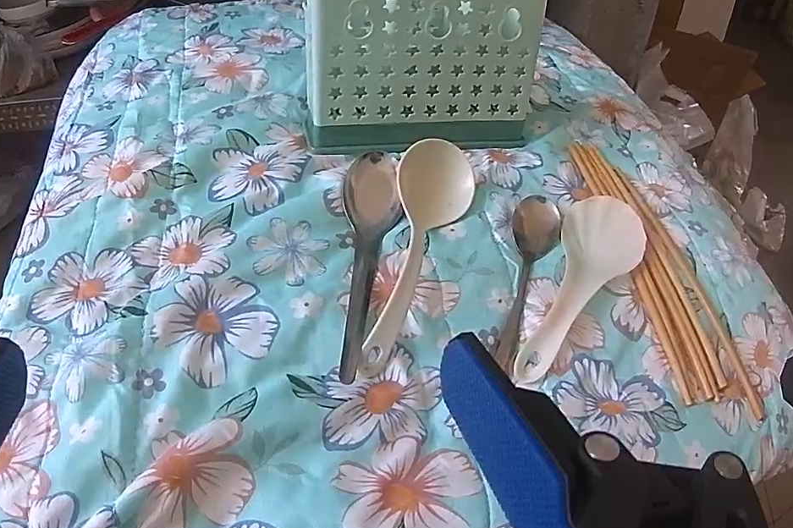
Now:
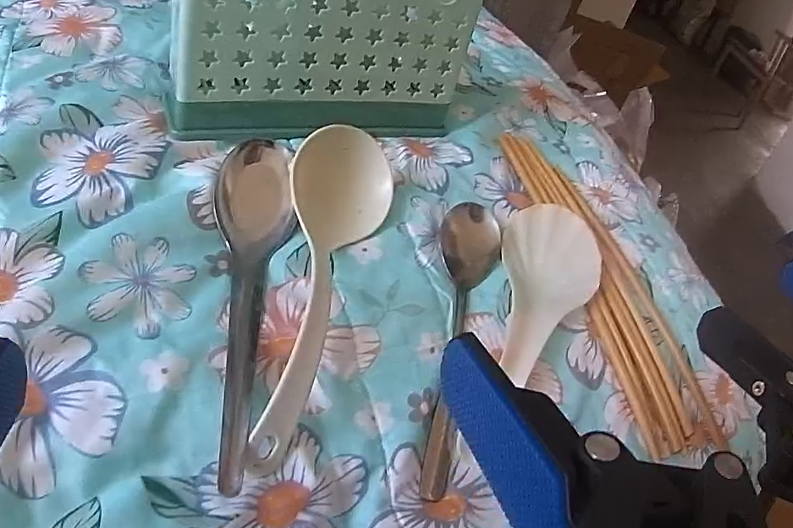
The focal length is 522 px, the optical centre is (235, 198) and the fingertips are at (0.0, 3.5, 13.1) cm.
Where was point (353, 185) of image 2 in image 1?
[443, 183]
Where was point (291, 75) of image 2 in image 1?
[397, 103]
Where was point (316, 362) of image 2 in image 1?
[408, 303]
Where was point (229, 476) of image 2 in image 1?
[347, 372]
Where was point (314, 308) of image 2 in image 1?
[408, 266]
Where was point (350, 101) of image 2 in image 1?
[444, 122]
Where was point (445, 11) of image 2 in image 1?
[511, 46]
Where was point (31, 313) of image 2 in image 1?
[214, 268]
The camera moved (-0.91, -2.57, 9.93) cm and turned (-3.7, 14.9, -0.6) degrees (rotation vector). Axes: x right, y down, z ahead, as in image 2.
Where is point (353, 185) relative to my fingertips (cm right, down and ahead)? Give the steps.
In image 1: (443, 183)
Lens distortion: too large to triangulate
Depth ≈ 26.8 cm
Right of the camera = (x - centre x) * depth / focal length = (353 - 235) * 26.8 / 522 = 6.1 cm
Down from the camera = (y - centre y) * depth / focal length = (185 - 198) * 26.8 / 522 = -0.7 cm
Offset = (right, down, depth) - fingertips = (6.1, -0.7, 26.8) - (0.0, 3.5, 13.1) = (6.1, -4.2, 13.7) cm
Between the fingers? no
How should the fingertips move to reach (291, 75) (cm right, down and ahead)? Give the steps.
In image 1: (397, 103)
Lens distortion: too large to triangulate
Depth ≈ 28.8 cm
Right of the camera ≈ 3.2 cm
Down from the camera ≈ -7.0 cm
Offset = (right, down, depth) - fingertips = (3.2, -7.0, 28.8) - (0.0, 3.5, 13.1) = (3.2, -10.5, 15.7) cm
Between the fingers? no
